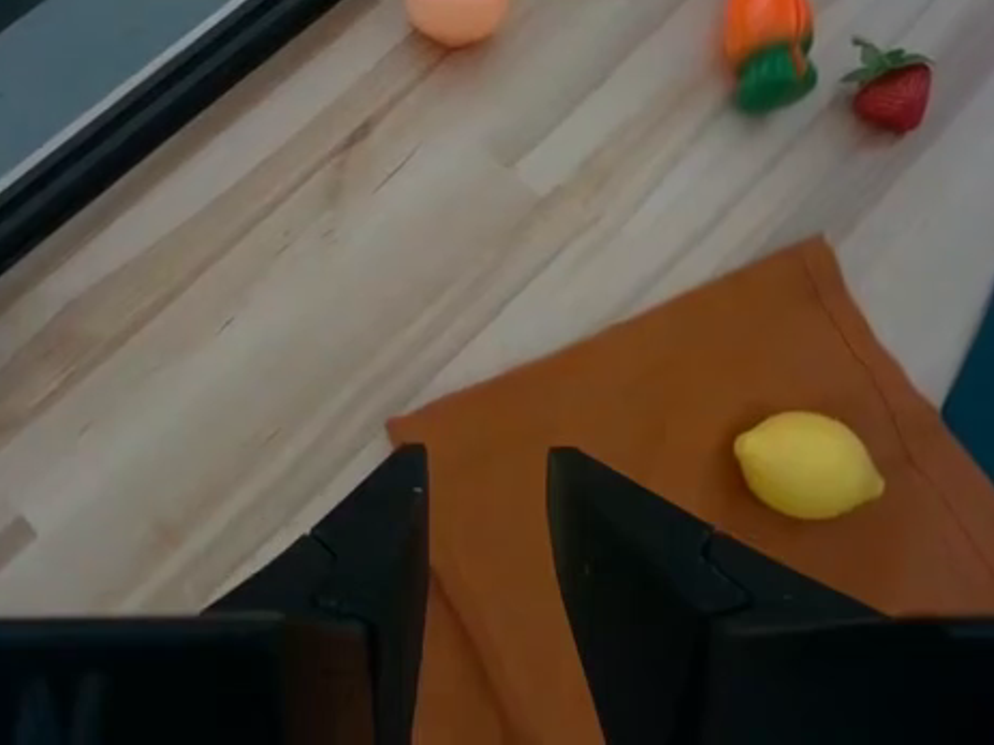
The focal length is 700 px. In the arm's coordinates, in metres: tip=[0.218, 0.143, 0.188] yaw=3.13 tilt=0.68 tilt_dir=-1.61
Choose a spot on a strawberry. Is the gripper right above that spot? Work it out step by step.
Strawberry: pixel (892, 78)
Spot straight below the gripper: (442, 562)
Error right in the picture ~ 0.220 m
Error up in the picture ~ 0.227 m
Picture right, in the arm's axes = (cos(yaw), sin(yaw)) = (cos(3.13), sin(3.13)) = (-1.000, 0.012)
Picture up, in the arm's axes = (-sin(yaw), cos(yaw)) = (-0.012, -1.000)
Move = error right * picture right + error up * picture up = 0.220 * (-1.000, 0.012) + 0.227 * (-0.012, -1.000) = (-0.223, -0.224) m
Target = tip + move = (0.218, 0.143) + (-0.223, -0.224) = (-0.005, -0.081) m
Length of the move = sqrt((-0.223)**2 + (-0.224)**2) = 0.316 m
Lined up (within 0.02 m)? 0.316 >= 0.02, so no
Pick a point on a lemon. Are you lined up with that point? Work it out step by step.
Lemon: pixel (812, 475)
Spot straight below the gripper: (442, 562)
Error right in the picture ~ 0.146 m
Error up in the picture ~ 0.031 m
Picture right, in the arm's axes = (cos(yaw), sin(yaw)) = (cos(3.13), sin(3.13)) = (-1.000, 0.012)
Picture up, in the arm's axes = (-sin(yaw), cos(yaw)) = (-0.012, -1.000)
Move = error right * picture right + error up * picture up = 0.146 * (-1.000, 0.012) + 0.031 * (-0.012, -1.000) = (-0.146, -0.029) m
Target = tip + move = (0.218, 0.143) + (-0.146, -0.029) = (0.072, 0.114) m
Length of the move = sqrt((-0.146)**2 + (-0.029)**2) = 0.149 m
Lined up (within 0.02 m)? 0.149 >= 0.02, so no
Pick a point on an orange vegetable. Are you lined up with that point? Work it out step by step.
Orange vegetable: pixel (769, 18)
Spot straight below the gripper: (442, 562)
Error right in the picture ~ 0.157 m
Error up in the picture ~ 0.250 m
Picture right, in the arm's axes = (cos(yaw), sin(yaw)) = (cos(3.13), sin(3.13)) = (-1.000, 0.012)
Picture up, in the arm's axes = (-sin(yaw), cos(yaw)) = (-0.012, -1.000)
Move = error right * picture right + error up * picture up = 0.157 * (-1.000, 0.012) + 0.250 * (-0.012, -1.000) = (-0.160, -0.248) m
Target = tip + move = (0.218, 0.143) + (-0.160, -0.248) = (0.058, -0.105) m
Length of the move = sqrt((-0.160)**2 + (-0.248)**2) = 0.295 m
Lined up (within 0.02 m)? 0.295 >= 0.02, so no
